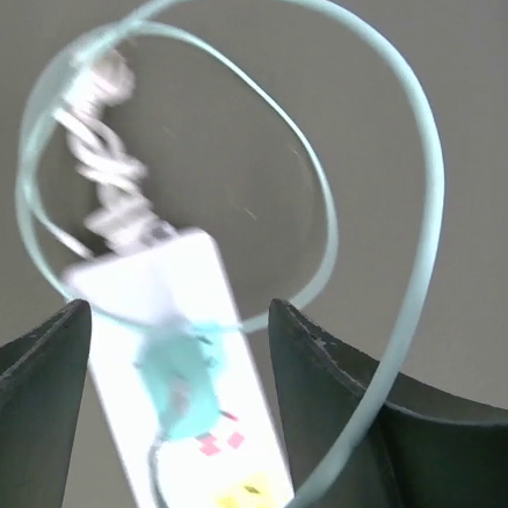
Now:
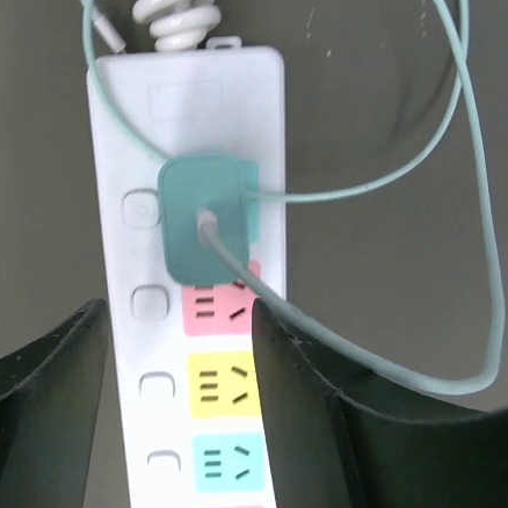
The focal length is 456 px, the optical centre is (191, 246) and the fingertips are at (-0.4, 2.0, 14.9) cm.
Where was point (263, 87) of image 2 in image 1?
[205, 261]
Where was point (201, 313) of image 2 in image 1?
[207, 453]
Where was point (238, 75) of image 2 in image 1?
[184, 258]
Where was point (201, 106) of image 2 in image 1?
[161, 285]
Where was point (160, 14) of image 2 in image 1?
[107, 221]
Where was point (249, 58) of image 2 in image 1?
[189, 243]
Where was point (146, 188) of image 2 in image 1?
[132, 359]
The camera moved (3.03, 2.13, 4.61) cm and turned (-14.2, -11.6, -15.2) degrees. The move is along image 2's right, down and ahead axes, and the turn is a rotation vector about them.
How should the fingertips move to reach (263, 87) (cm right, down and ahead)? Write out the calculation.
Same point in image 1: (205, 261)
Lens distortion: small
Without the rotation = (205, 261) rotated by (14.2, 11.6, 15.2) degrees = (311, 162)
Disparity in y = 162 - 87 = 75 px
Pixels from centre = 162 - 246 = -84 px
Depth = (focal length * move down - pixels from centre * move ahead) / disparity = (456 * 2.13 - (-84) * 4.61) / 75 = (971.28 - (-387.24)) / 75 = 1358.52 / 75 = 18.1 cm
Right of the camera = (x - centre x) * depth / focal length = (263 - 191) * 18.1 / 456 = 2.9 cm
Down from the camera = (y - centre y) * depth / focal length = (87 - 246) * 18.1 / 456 = -6.3 cm
From the fingertips = (right, down, depth) - fingertips = (2.9, -6.3, 18.1) - (-0.4, 2.0, 14.9) = (3.3, -8.3, 3.2) cm
Between the fingers? no
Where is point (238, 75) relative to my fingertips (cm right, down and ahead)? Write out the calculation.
Same point in image 1: (184, 258)
Lens distortion: small
Without the rotation = (184, 258) rotated by (14.2, 11.6, 15.2) degrees = (290, 154)
Disparity in y = 154 - 75 = 79 px
Pixels from centre = 154 - 246 = -92 px
Depth = (focal length * move down - pixels from centre * move ahead) / disparity = (456 * 2.13 - (-92) * 4.61) / 79 = (971.28 - (-424.12)) / 79 = 1395.4 / 79 = 17.7 cm
Right of the camera = (x - centre x) * depth / focal length = (238 - 191) * 17.7 / 456 = 1.8 cm
Down from the camera = (y - centre y) * depth / focal length = (75 - 246) * 17.7 / 456 = -6.6 cm
From the fingertips = (right, down, depth) - fingertips = (1.8, -6.6, 17.7) - (-0.4, 2.0, 14.9) = (2.2, -8.6, 2.8) cm
Between the fingers? no
